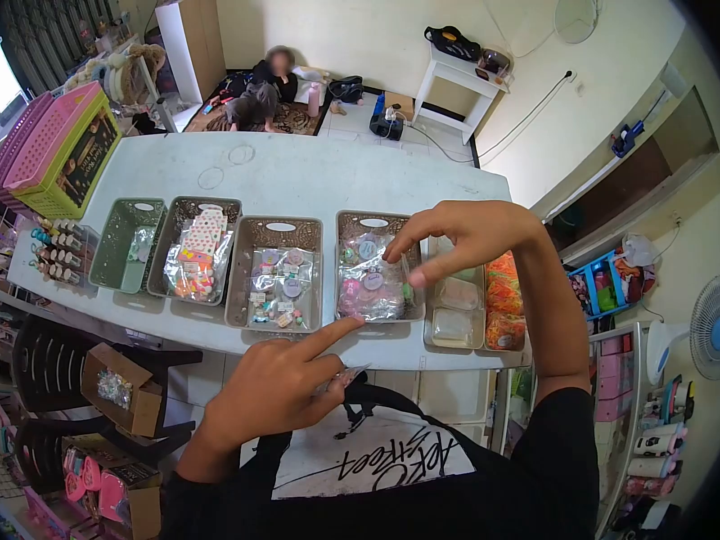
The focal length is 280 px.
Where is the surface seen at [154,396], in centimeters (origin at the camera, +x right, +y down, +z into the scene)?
(-67.0, 43.3, 66.2)

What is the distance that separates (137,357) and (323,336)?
3.277 feet

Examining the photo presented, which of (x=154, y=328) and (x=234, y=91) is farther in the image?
(x=234, y=91)

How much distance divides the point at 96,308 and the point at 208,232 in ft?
0.874

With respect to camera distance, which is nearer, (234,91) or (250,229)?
(250,229)

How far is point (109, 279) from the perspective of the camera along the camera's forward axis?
28.6 cm

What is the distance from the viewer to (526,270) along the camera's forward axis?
265mm

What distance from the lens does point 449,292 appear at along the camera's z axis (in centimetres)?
37.7

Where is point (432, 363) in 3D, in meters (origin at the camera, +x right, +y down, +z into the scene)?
(0.107, 0.136, 0.380)

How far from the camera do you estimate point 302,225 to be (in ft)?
1.122

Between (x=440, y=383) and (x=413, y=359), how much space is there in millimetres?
778

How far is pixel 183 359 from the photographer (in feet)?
3.095

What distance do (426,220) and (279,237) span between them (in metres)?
0.198

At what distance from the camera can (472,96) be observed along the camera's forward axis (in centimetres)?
186.4

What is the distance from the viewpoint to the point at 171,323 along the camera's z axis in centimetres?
32.4

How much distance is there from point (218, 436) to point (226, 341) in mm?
150

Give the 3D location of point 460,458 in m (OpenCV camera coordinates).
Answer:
(0.104, 0.187, 0.217)

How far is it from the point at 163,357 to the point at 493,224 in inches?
46.22

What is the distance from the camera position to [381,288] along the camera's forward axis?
1.139 feet

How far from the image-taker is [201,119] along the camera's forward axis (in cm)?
171.8
